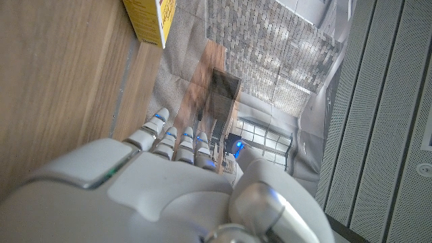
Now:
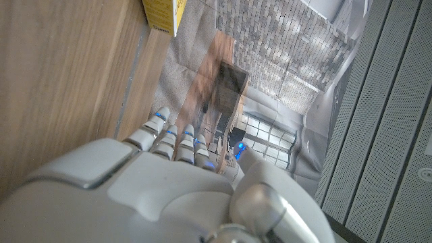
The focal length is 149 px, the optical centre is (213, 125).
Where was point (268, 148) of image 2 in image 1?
[265, 152]
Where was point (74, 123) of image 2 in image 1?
[62, 136]
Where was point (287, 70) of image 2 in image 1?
[279, 74]
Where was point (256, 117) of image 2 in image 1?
[251, 122]
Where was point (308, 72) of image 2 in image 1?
[299, 75]
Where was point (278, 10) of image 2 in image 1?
[266, 18]
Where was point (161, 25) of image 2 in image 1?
[150, 39]
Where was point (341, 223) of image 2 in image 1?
[345, 224]
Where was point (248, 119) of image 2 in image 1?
[243, 124]
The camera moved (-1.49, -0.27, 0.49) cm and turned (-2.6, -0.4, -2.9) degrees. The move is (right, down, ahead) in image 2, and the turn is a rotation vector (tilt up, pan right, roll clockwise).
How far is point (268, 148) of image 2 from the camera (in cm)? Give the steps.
Match in image 1: (265, 152)
Lens distortion: small
Corrected for the turn = (265, 152) rotated by (2.6, 0.4, 2.9) degrees = (265, 148)
Shift in x = 265 - 268 = -3 px, too small to triangulate
Depth ≈ 65.7 cm
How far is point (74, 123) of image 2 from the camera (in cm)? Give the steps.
Match in image 1: (62, 136)
Lens distortion: small
Corrected for the turn = (62, 136) rotated by (2.6, 0.4, 2.9) degrees = (64, 122)
Shift in x = 64 - 74 = -10 px
Pixels from centre = 64 - 213 = -149 px
Depth = (focal length * move right - pixels from centre * move ahead) / shift = (149 * (-1.49) - (-149) * 0.49) / (-10) = (-222.01 - (-73.01)) / (-10) = -149 / (-10) = 14.9 cm
